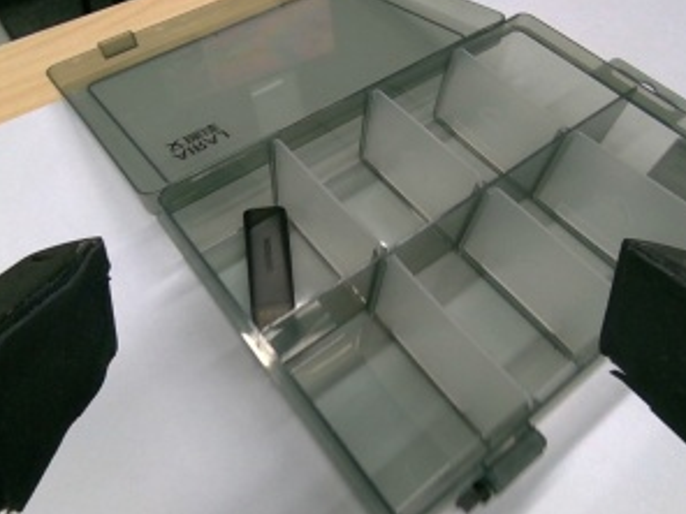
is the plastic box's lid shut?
no, it's open

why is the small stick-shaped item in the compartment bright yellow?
it's not yellow, it's black or very dark.

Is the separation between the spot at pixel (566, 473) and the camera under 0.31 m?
yes

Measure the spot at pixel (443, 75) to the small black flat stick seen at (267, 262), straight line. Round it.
~0.12 m

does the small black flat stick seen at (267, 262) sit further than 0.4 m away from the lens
no

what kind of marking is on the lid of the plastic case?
there's dark printed lettering on it.

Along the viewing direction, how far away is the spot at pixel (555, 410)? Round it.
~0.18 m

